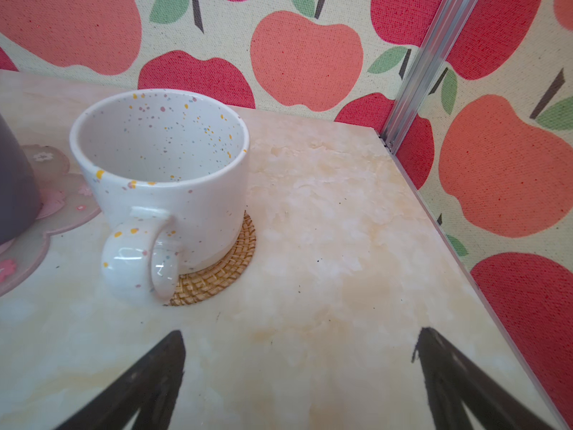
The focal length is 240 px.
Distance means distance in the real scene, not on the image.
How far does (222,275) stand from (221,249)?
0.096ft

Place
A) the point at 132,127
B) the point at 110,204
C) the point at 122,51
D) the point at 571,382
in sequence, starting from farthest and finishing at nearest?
the point at 122,51 > the point at 571,382 > the point at 132,127 > the point at 110,204

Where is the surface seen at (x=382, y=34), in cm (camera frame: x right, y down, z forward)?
(16.0, -28.0, 38.5)

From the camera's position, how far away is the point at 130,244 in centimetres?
10.0

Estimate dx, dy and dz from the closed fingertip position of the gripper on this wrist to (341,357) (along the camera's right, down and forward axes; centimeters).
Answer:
(3.5, 4.8, 7.9)

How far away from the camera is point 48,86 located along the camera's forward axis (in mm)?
322

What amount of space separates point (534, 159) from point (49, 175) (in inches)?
19.50

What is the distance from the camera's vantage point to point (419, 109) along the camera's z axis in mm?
437

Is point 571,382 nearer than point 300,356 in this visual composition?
No

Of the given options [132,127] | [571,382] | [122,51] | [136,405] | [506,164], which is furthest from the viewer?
[122,51]

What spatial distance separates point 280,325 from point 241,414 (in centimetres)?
5.4

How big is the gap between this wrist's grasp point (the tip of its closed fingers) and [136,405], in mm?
55

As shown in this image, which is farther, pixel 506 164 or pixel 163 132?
pixel 506 164

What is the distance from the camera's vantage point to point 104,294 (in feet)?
0.573

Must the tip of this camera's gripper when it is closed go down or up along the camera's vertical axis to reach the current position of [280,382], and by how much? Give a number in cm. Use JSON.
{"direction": "down", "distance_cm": 5.3}

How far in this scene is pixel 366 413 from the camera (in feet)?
0.513

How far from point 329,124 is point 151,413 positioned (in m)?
0.413

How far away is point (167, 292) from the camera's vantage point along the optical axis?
0.127m

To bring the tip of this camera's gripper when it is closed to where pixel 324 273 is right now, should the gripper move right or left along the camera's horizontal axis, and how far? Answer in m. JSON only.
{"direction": "right", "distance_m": 0.029}

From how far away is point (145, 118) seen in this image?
169 millimetres

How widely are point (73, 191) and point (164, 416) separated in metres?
0.215

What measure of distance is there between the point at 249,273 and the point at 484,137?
35.1cm

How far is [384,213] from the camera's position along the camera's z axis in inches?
11.43

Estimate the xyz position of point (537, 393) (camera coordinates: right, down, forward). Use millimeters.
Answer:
(199, 132, 183)

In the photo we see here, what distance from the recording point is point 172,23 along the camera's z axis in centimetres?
35.3

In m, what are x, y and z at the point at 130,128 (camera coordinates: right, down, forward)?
(-0.103, -0.054, 0.164)

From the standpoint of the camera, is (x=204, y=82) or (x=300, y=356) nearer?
(x=300, y=356)
